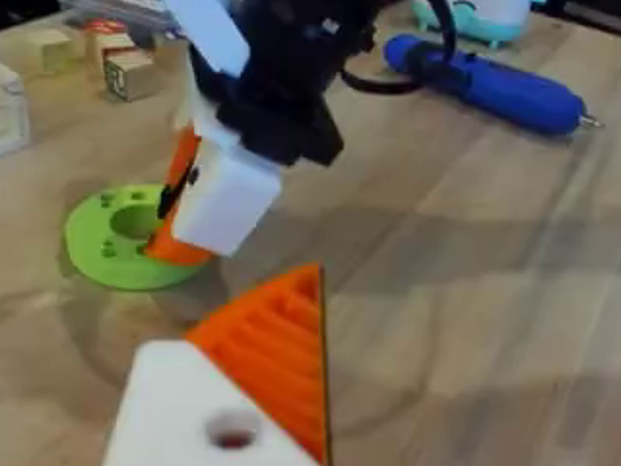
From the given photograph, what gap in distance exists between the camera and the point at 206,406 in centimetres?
13.7

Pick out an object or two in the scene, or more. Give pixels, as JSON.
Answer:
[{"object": "clear box", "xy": [136, 6]}]

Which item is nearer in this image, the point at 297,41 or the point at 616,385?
the point at 297,41

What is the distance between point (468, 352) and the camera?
1.315 ft

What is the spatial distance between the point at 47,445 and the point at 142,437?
0.728 feet

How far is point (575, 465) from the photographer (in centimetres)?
34.4

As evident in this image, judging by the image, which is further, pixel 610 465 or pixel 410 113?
pixel 410 113

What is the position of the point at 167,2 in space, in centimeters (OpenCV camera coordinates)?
(-5.8, -9.4, 29.5)

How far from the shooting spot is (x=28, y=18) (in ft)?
8.817

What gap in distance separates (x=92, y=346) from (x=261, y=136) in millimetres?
150

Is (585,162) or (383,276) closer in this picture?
(383,276)

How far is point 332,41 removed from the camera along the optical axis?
12.31 inches

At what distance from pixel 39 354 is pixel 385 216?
9.84 inches

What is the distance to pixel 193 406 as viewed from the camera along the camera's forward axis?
0.137 m

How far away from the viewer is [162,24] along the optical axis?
2.212ft

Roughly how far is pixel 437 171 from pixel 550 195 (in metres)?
0.090

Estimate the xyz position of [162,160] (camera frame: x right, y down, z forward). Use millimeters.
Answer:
(-111, -54, 536)

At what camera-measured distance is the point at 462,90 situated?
0.665 m
